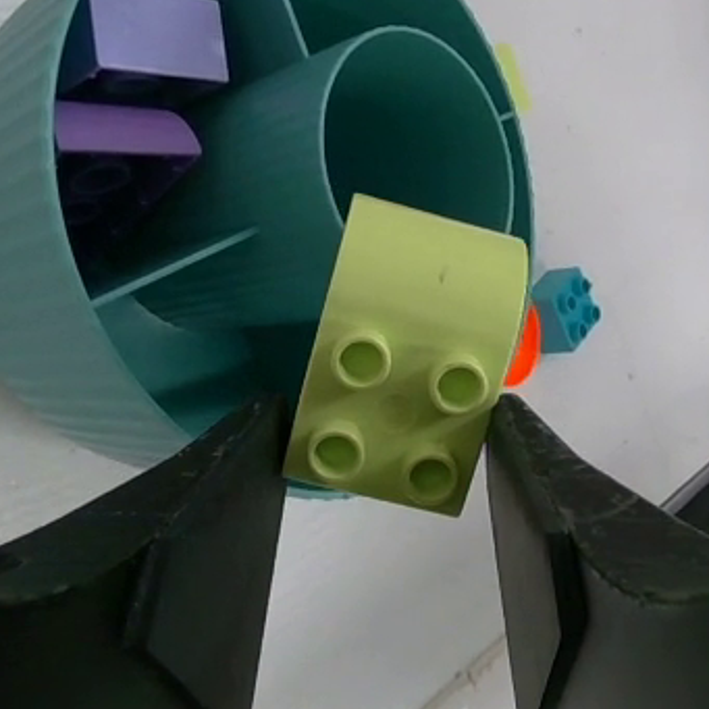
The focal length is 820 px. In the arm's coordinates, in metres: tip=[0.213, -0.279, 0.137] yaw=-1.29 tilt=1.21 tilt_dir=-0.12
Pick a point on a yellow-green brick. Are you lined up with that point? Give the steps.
Yellow-green brick: pixel (396, 373)
Where the gripper would land if lowered vertically: (381, 409)
Error right in the picture ≈ -0.010 m
Error up in the picture ≈ 0.005 m
Picture right, in the arm's axes = (cos(yaw), sin(yaw)) = (cos(-1.29), sin(-1.29)) = (0.277, -0.961)
Picture up, in the arm's axes = (-sin(yaw), cos(yaw)) = (0.961, 0.277)
Move = error right × picture right + error up × picture up = -0.010 × (0.277, -0.961) + 0.005 × (0.961, 0.277) = (0.002, 0.011) m
New position = tip + move = (0.213, -0.279) + (0.002, 0.011) = (0.215, -0.268) m
Length of the move = √(0.002² + 0.011²) = 0.011 m
Lined up (within 0.02 m)? 0.011 < 0.02, so yes
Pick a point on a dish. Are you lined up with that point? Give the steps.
Dish: pixel (13, 227)
Where the gripper would land if lowered vertically: (381, 409)
Error right in the picture ≈ -0.048 m
Error up in the picture ≈ 0.035 m
Picture right, in the arm's axes = (cos(yaw), sin(yaw)) = (cos(-1.29), sin(-1.29)) = (0.277, -0.961)
Picture up, in the arm's axes = (-sin(yaw), cos(yaw)) = (0.961, 0.277)
Move = error right × picture right + error up × picture up = -0.048 × (0.277, -0.961) + 0.035 × (0.961, 0.277) = (0.020, 0.056) m
New position = tip + move = (0.213, -0.279) + (0.020, 0.056) = (0.233, -0.223) m
Length of the move = √(0.020² + 0.056²) = 0.059 m
Lined up (within 0.02 m)? 0.059 ≥ 0.02, so no
